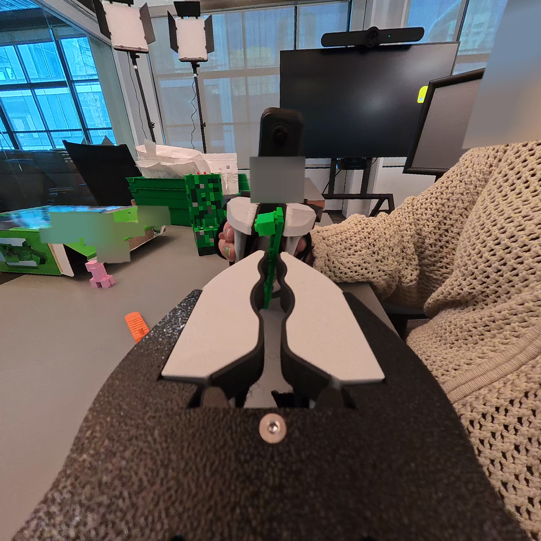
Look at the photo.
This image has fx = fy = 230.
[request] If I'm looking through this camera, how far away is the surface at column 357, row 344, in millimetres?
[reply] Approximately 73 millimetres.
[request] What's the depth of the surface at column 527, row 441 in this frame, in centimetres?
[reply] Depth: 16.4 centimetres.
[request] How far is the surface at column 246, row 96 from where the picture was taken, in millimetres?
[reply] The depth is 3536 millimetres.
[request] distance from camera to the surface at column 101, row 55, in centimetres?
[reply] Its depth is about 317.1 centimetres.
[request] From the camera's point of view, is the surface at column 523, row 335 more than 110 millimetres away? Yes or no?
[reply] Yes.
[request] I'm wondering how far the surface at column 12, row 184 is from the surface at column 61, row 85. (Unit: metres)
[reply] About 1.964 metres apart.
